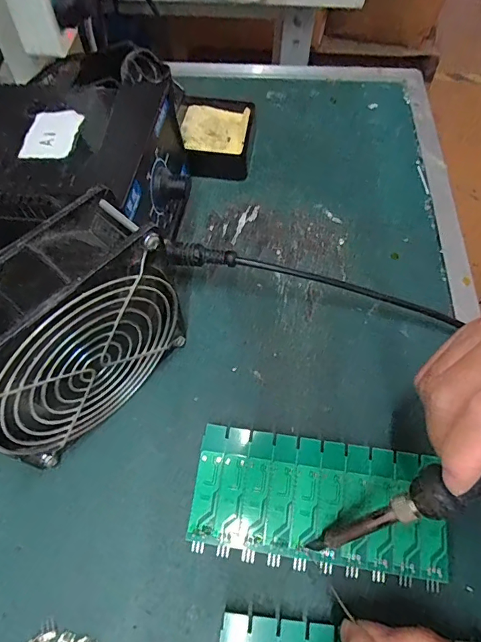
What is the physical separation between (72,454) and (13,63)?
370 mm

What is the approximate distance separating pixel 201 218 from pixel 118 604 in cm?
26.4

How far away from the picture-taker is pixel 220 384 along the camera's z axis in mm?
288

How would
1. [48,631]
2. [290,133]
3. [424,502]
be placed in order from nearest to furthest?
[424,502]
[48,631]
[290,133]

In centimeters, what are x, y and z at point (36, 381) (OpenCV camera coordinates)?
(-9.1, 2.7, 19.6)

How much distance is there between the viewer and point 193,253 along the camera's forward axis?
28.9 centimetres

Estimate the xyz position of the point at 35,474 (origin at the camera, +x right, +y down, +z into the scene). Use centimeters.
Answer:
(-12.1, 9.0, 25.8)

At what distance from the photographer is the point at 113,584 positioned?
23.3 cm

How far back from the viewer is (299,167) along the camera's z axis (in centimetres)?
38.0

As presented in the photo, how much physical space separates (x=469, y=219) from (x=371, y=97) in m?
1.09

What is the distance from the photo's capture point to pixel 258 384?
0.944 ft

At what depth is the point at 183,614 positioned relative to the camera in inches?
8.96

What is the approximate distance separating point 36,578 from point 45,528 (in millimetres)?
24

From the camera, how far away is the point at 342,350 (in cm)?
29.9

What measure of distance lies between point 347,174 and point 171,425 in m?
0.26

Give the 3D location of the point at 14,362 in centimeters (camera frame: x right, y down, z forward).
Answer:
(-9.6, 1.7, 18.5)

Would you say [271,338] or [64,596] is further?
[271,338]

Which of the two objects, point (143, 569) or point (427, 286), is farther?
point (427, 286)

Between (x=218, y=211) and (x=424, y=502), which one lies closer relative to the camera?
(x=424, y=502)

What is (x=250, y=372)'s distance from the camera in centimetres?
29.2

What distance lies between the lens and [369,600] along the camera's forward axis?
0.23 metres

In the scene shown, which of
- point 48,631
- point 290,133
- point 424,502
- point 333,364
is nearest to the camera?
point 424,502

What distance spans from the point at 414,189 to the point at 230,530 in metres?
0.30
